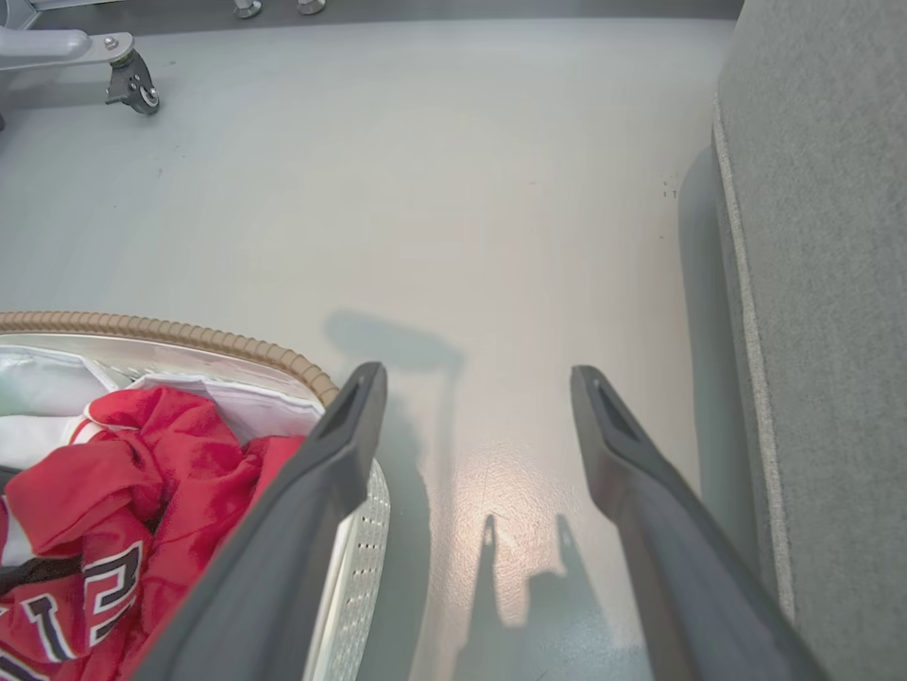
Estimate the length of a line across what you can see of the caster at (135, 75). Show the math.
Physical size ≈ 6.6 cm
Opposite edges: (131, 107), (139, 55)
Size in the image = √((139 - 131)² + (107 - 55)²) = 53 px
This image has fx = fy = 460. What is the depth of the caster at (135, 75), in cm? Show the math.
Depth = focal length × physical size / size in the image = 460 × 6.6 / 53 = 57.3 cm
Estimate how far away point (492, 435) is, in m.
0.37
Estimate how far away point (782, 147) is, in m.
0.23
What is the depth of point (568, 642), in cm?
30.9
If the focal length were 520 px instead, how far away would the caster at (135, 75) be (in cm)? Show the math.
Depth = focal length × physical size / size in the image = 520 × 6.6 / 53 = 64.8 cm
